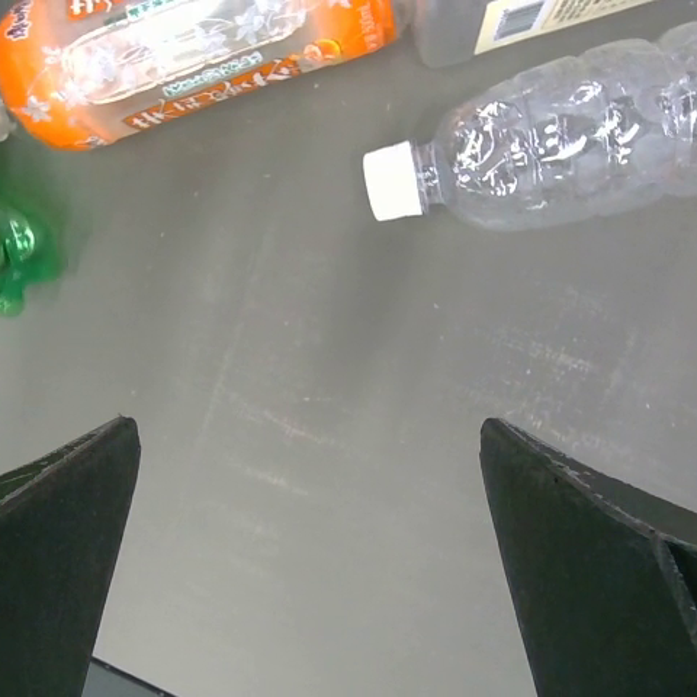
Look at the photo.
**Question:** moving the orange plastic bottle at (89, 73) right: does that increase its distance from the gripper?
**Answer:** No

**Question:** fingertips past the orange plastic bottle after moving the gripper 35 cm forward?
**Answer:** Yes

